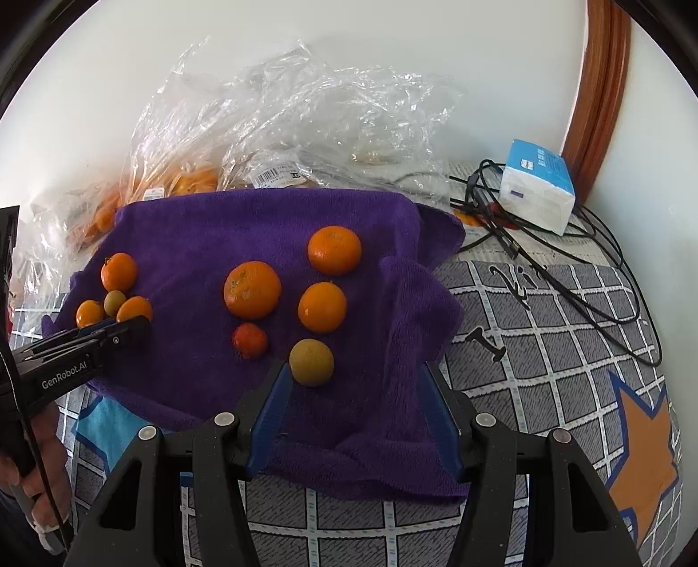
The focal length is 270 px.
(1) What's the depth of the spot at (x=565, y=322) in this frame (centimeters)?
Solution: I'd say 17.7 centimeters.
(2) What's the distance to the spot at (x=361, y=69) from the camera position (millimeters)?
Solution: About 222 millimeters.
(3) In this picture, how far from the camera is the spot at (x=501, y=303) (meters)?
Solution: Roughly 0.188 meters.
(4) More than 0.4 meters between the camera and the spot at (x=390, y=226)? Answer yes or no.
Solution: no
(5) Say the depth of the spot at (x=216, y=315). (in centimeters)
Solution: It's roughly 18.9 centimeters from the lens.
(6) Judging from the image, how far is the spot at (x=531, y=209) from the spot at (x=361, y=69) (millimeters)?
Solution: 237 millimeters
